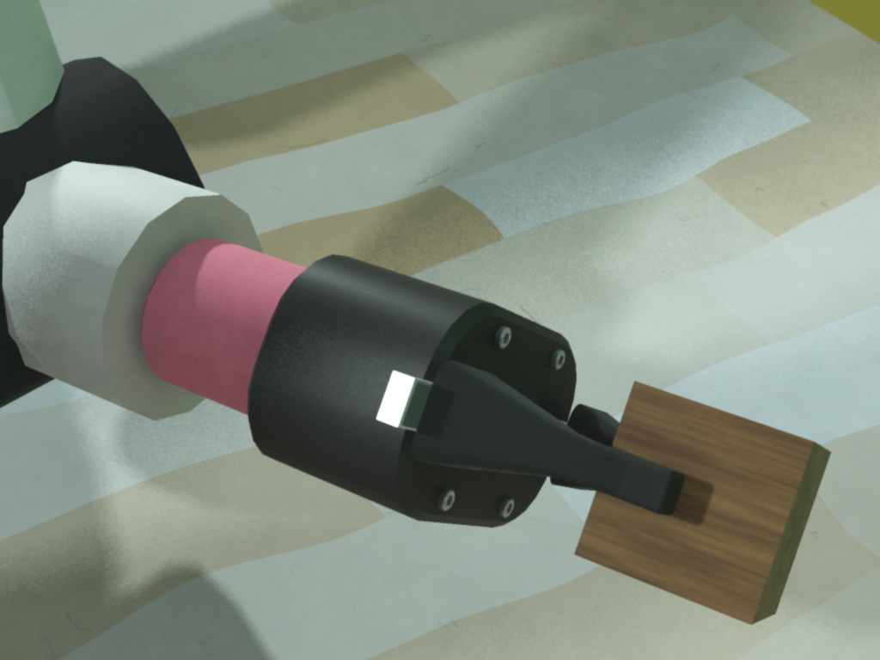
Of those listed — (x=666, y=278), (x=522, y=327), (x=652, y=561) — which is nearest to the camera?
(x=652, y=561)

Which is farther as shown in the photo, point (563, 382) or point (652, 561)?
point (563, 382)

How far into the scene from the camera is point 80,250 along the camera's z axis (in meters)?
0.346

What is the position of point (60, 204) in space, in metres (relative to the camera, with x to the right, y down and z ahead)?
(-0.100, -0.033, 0.357)

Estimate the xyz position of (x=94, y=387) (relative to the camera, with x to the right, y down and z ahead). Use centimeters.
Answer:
(-9.1, 1.5, 35.8)

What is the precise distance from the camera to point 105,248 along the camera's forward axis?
344mm

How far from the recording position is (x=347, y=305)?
30.0cm

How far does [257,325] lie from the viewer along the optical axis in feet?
1.089

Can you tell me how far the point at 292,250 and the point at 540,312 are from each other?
10.5cm

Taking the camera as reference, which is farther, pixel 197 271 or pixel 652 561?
pixel 197 271

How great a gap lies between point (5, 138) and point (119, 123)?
3.2 cm

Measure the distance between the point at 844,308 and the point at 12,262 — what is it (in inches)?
12.60

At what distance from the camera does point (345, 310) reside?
0.299 m

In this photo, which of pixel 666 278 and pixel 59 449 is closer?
pixel 59 449

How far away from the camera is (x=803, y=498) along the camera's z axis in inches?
11.25

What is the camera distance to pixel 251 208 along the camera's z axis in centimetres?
57.2

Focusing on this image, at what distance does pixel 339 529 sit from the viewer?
1.446 ft

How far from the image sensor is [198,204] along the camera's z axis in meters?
0.359

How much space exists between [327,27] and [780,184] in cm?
24.4

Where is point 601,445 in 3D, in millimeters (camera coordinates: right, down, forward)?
(33, 24, 277)

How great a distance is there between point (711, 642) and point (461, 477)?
5.50 inches

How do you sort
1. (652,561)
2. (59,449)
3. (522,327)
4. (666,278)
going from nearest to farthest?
1. (652,561)
2. (522,327)
3. (59,449)
4. (666,278)

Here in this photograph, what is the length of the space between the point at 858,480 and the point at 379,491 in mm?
228
